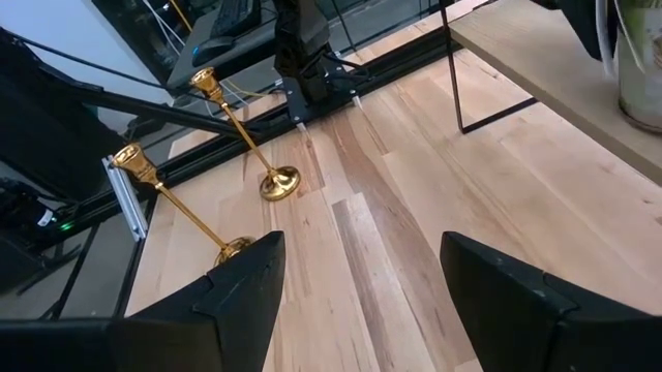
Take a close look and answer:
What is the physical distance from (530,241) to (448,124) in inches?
8.10

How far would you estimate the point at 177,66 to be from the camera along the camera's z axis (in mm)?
943

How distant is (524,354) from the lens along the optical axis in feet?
0.222

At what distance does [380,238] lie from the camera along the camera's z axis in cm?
37.8

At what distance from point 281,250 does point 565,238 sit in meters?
0.303

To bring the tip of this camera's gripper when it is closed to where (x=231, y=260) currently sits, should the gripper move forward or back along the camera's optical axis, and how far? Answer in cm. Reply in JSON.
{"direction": "back", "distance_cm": 2.8}

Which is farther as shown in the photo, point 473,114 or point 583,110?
point 473,114

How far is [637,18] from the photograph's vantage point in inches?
6.40

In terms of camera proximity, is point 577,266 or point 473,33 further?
point 473,33

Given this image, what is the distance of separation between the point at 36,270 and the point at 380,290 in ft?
9.369

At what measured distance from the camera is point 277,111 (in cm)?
63.1

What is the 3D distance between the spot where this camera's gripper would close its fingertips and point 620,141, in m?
0.168

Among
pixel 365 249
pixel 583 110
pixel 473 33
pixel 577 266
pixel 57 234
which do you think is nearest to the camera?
pixel 583 110

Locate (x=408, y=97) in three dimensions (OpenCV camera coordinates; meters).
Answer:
(0.114, -0.143, 0.542)

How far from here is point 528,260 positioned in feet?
0.985

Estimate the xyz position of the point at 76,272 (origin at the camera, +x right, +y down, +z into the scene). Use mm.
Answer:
(-1667, 553, 2107)

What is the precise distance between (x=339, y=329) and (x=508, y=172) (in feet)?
0.816

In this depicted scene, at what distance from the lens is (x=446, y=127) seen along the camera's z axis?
45.9 centimetres

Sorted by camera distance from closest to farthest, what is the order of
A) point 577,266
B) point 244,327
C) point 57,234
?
point 244,327
point 577,266
point 57,234

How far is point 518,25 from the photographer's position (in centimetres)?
29.4

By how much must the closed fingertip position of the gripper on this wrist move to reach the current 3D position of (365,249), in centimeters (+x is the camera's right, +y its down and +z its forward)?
(2.1, 5.3, 26.6)

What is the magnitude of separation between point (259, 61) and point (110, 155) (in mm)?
450

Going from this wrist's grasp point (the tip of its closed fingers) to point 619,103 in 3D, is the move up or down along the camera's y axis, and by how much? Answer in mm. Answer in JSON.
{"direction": "up", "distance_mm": 67}

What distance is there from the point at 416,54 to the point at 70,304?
7.580 feet

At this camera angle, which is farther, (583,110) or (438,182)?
(438,182)

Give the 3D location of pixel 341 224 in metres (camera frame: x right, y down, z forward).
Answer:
(0.005, 0.048, 0.413)

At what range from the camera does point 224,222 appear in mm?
501
